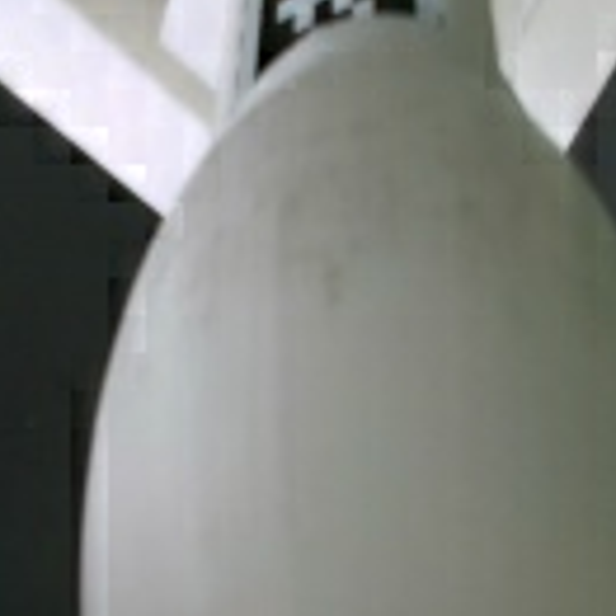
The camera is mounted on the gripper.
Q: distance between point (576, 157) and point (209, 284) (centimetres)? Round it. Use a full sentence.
The 3D distance between point (576, 157) and point (209, 284) comes to 18 cm.

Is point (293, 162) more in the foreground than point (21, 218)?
Yes.

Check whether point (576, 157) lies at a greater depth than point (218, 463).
Yes.

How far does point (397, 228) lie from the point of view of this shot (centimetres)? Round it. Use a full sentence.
In camera coordinates, point (397, 228) has a depth of 6 cm.

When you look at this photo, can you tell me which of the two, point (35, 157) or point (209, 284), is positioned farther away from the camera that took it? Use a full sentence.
Of the two, point (35, 157) and point (209, 284), the farther is point (35, 157).

